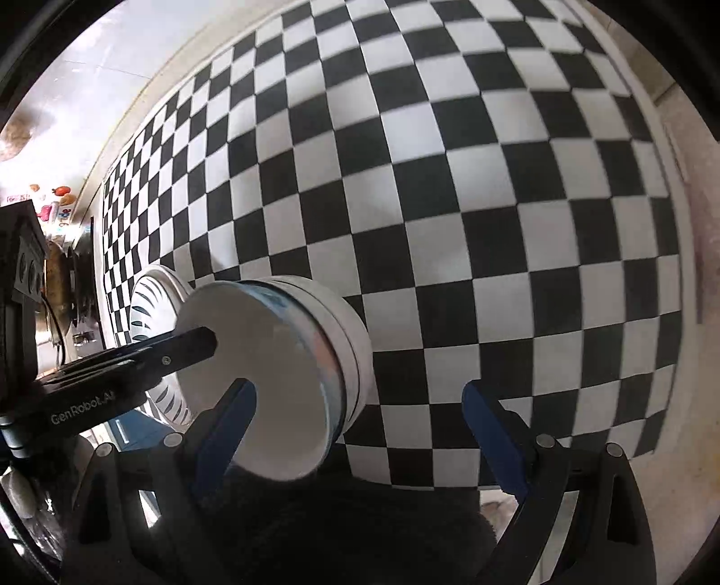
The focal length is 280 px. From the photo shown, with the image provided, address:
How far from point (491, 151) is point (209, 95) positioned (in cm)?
32.7

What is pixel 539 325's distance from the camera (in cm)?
15.6

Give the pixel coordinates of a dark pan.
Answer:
(63, 272)

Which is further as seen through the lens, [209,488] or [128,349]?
[128,349]

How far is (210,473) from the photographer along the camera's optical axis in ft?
0.23

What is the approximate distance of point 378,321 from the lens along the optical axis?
19.8cm

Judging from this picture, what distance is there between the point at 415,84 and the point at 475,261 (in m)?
0.14

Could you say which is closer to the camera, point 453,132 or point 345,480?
point 453,132

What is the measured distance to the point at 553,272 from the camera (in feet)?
0.48

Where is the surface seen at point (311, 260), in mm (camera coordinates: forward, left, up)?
(209, 38, 35)

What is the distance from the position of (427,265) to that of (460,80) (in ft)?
0.48

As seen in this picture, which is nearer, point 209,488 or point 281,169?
point 209,488

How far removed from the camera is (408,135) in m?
0.17

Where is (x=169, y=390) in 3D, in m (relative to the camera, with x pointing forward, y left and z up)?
(0.288, 0.250, -0.111)

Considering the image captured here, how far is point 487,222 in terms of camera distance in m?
0.16

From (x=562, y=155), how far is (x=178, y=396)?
449mm

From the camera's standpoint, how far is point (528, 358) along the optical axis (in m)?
0.16

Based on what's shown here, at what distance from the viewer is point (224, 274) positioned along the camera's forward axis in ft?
0.81
